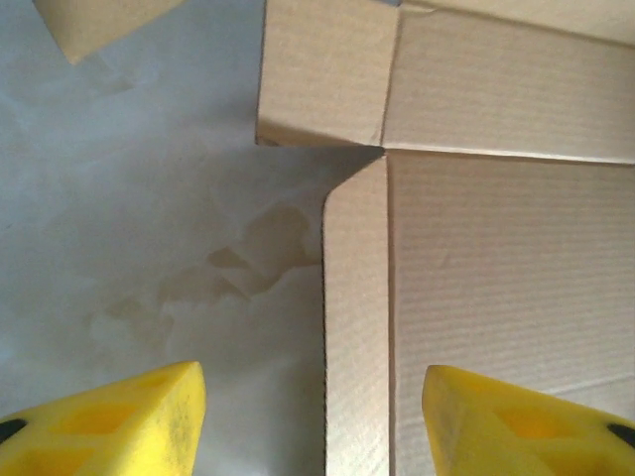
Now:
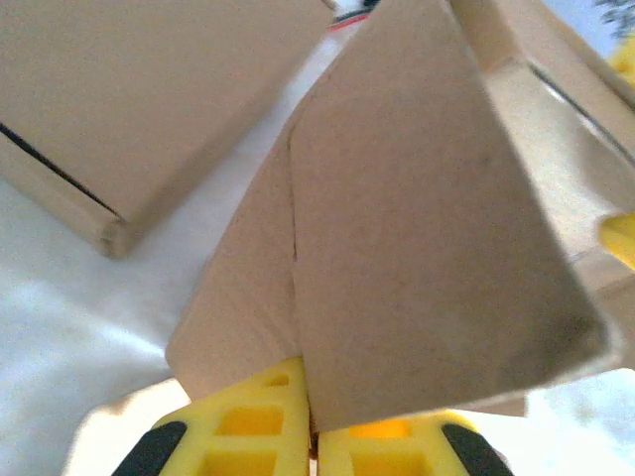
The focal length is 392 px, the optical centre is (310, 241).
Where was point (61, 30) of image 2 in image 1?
out of view
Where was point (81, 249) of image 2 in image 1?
out of view
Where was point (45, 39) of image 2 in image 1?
out of view
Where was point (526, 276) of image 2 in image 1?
moved
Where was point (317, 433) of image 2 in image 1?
on the gripper
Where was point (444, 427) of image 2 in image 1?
on the gripper
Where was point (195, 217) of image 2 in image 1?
out of view
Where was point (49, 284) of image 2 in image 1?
out of view
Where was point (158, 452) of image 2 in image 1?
on the gripper
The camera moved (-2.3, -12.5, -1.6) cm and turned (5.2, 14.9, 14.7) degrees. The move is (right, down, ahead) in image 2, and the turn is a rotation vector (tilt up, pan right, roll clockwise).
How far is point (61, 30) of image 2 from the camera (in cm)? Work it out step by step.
Match in image 1: out of view, so can't triangulate
Estimated depth ≈ 12.7 cm
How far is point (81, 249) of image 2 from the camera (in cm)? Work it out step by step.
Match in image 1: out of view, so can't triangulate
Estimated depth ≈ 15.9 cm
